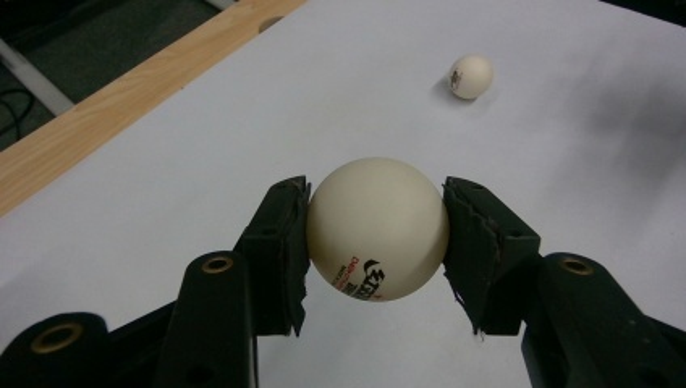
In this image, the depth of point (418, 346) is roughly 9 inches.
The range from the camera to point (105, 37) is 56 inches.
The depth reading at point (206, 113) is 13 inches.
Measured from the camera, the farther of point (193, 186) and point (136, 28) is point (136, 28).
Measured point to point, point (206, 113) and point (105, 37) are 58 inches apart.
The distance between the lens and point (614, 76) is 14 inches.
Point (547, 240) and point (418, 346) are 5 inches apart.
